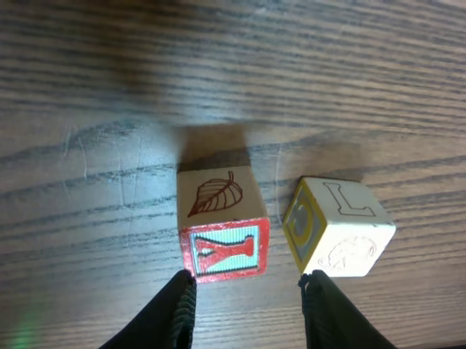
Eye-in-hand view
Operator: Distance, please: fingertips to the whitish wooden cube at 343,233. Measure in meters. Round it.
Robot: 0.04 m
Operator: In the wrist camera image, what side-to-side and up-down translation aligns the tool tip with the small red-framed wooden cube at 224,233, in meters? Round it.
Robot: 0.01 m to the left, 0.01 m up
